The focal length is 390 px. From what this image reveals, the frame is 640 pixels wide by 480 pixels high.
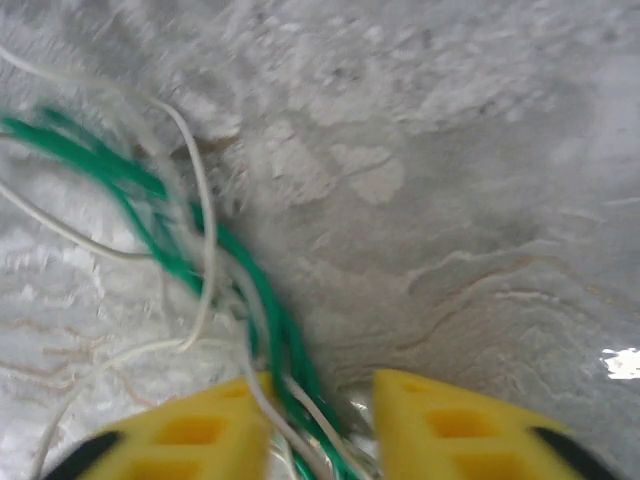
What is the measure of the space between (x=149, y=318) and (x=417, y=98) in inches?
3.62

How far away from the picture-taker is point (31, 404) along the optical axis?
0.448ft

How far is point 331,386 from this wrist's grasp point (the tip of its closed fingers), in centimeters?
0.4

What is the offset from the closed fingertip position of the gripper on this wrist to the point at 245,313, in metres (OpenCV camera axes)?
(-0.021, -0.017, 0.007)

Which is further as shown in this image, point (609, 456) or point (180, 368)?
point (180, 368)

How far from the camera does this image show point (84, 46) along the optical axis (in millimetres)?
102

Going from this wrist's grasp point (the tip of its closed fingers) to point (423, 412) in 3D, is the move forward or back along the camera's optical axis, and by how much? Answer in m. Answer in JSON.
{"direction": "back", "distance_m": 0.023}

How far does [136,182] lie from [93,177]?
0.054 feet

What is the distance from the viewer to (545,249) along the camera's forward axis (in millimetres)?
76

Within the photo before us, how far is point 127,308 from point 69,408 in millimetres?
49

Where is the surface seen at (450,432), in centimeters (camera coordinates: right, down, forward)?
(2.4, 3.6, 7.3)

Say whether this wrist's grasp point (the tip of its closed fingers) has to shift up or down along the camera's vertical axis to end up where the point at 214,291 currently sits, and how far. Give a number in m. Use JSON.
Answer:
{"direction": "up", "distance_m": 0.022}

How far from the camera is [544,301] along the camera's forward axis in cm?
7.8

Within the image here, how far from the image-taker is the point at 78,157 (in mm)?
106

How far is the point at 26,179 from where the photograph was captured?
11.8 cm

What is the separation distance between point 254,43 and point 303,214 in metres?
0.04

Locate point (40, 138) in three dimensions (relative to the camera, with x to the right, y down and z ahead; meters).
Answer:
(-0.080, -0.029, 0.110)

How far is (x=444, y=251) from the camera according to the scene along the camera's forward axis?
0.270 feet

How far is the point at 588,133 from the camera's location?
0.07 m

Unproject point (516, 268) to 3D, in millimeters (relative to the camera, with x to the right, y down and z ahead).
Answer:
(39, 6, 78)

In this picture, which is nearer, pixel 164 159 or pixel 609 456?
pixel 609 456

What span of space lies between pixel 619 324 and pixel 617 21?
0.06 meters

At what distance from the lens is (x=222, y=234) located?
3.87 inches

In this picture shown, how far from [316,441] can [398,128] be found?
7.9 cm

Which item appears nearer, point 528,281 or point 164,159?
point 528,281
